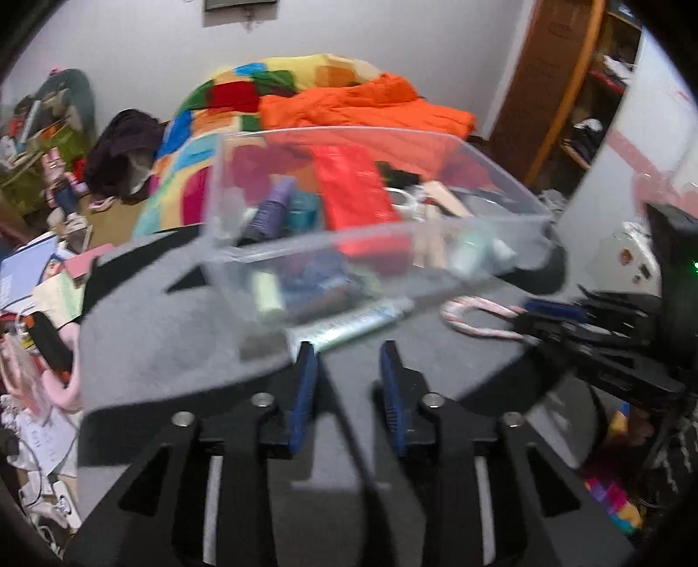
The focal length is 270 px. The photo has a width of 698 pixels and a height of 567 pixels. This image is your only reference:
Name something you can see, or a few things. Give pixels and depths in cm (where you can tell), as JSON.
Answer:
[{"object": "white ointment tube", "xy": [354, 325], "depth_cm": 16.1}, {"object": "wooden door", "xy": [550, 79]}, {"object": "colourful quilt", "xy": [210, 144], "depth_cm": 47.9}]

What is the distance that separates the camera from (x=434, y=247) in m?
0.149

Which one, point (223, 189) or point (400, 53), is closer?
point (223, 189)

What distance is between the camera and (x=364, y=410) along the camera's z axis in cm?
13.7

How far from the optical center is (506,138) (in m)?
1.794

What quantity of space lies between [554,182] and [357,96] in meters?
1.443

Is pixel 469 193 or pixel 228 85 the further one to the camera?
pixel 228 85

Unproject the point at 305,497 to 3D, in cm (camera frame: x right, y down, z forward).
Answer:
(-2.2, 10.8, 10.1)

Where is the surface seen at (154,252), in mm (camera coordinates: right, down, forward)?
(-173, -26, 191)

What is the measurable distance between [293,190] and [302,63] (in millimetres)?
752

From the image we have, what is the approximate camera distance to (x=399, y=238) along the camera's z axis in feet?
0.433

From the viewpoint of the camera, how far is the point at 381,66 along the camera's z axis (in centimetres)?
134.7

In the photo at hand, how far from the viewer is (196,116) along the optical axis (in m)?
0.524

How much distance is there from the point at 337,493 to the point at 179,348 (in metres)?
0.125

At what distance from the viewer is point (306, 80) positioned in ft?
2.135

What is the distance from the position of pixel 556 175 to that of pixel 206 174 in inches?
68.83

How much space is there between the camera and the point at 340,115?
1.567ft

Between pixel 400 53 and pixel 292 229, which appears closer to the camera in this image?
pixel 292 229
